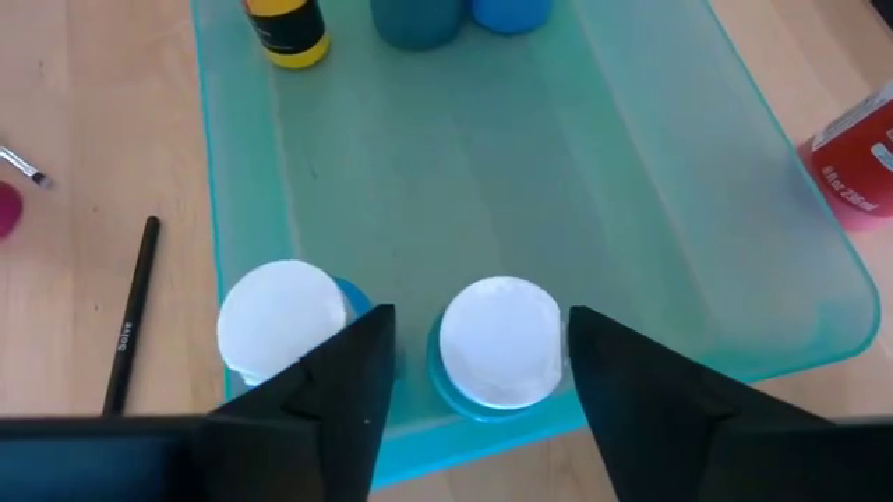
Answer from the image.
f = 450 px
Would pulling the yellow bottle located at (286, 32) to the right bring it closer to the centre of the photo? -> yes
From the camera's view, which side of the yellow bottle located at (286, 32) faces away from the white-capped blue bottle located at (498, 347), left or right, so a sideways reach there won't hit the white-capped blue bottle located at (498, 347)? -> left
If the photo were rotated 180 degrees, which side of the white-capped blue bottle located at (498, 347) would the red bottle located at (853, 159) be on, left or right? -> left
